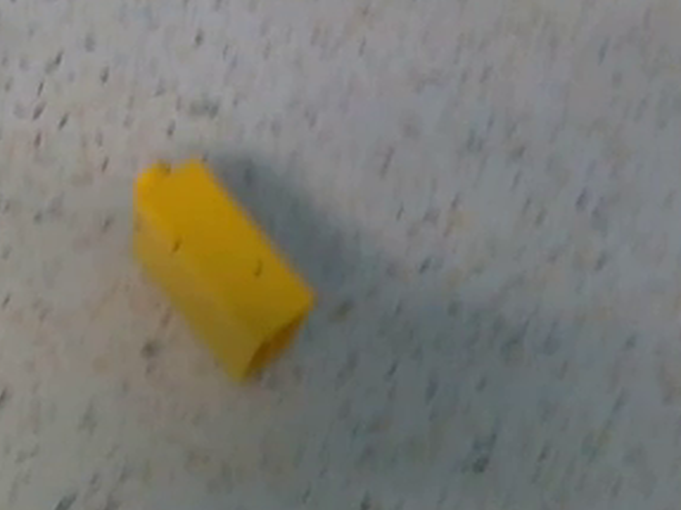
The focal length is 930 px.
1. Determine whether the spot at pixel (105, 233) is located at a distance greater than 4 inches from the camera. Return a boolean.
True
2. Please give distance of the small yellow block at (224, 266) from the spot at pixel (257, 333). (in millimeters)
14 millimeters
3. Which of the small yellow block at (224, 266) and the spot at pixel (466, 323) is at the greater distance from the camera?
The spot at pixel (466, 323)
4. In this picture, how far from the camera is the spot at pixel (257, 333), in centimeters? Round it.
17 centimeters
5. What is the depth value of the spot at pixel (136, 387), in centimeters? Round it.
20 centimeters
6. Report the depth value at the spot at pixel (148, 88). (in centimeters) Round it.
22 centimeters
